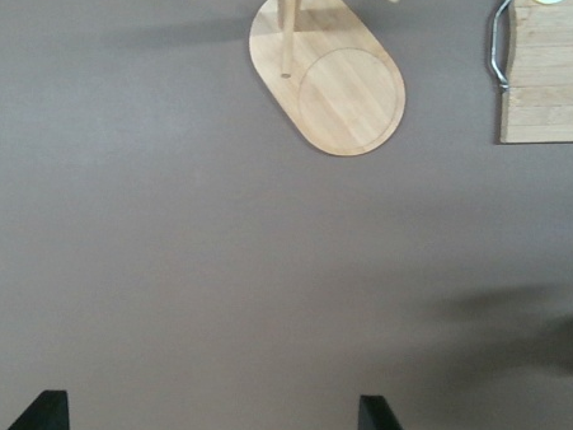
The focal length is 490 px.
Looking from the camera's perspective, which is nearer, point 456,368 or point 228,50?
point 228,50

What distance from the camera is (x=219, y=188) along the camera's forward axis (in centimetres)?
62.6

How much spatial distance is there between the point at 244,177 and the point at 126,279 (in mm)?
207

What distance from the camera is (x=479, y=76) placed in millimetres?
621

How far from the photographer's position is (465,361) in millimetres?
666

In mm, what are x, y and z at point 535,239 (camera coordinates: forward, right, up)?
(649, 314, -32)

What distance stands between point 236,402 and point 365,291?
0.761ft

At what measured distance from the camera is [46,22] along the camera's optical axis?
592mm

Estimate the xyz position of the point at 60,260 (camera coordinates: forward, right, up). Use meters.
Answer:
(0.630, -0.301, -0.060)

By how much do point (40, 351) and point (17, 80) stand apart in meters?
0.36

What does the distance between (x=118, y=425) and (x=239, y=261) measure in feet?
0.96

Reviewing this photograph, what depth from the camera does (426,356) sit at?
664mm

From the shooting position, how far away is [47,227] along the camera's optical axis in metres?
0.62

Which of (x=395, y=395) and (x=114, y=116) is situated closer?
(x=114, y=116)

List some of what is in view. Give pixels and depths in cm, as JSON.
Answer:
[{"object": "bamboo cutting board", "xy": [572, 78], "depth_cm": 61.0}]

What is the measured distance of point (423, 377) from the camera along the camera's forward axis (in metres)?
0.67

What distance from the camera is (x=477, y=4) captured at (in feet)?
2.00
